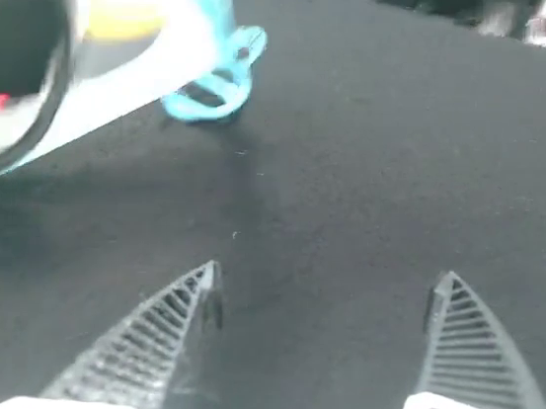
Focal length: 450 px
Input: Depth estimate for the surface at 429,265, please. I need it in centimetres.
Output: about 25.7 centimeters
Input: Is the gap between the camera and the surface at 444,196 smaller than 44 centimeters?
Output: yes
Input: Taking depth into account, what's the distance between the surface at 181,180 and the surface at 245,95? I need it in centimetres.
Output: about 8.3 centimeters
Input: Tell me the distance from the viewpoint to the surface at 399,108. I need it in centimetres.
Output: about 31.7 centimeters
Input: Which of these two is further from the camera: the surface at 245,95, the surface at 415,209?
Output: the surface at 245,95
